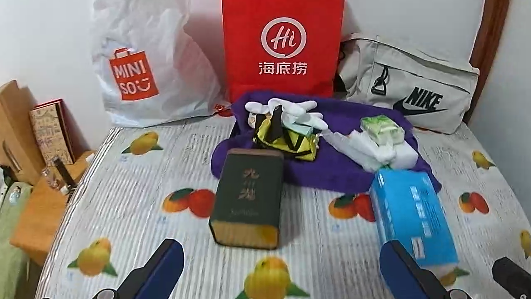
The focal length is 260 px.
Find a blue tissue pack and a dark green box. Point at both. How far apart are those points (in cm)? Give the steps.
Blue tissue pack: at (411, 215), depth ≈ 29.0 cm
Dark green box: at (248, 202), depth ≈ 28.8 cm
Offset in the image plane ≈ 20.1 cm
Depth offset = 29.0 - 28.8 = 0.2 cm
Distance = √(offset in the image plane² + depth offset²) = √(20.1² + 0.2²) = 20.1 cm
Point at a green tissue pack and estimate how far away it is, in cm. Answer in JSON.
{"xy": [383, 130], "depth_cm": 41.0}
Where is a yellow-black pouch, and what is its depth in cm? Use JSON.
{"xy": [286, 139], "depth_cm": 42.9}
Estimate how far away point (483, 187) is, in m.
0.41
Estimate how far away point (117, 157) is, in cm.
41.2
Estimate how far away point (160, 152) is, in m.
0.42
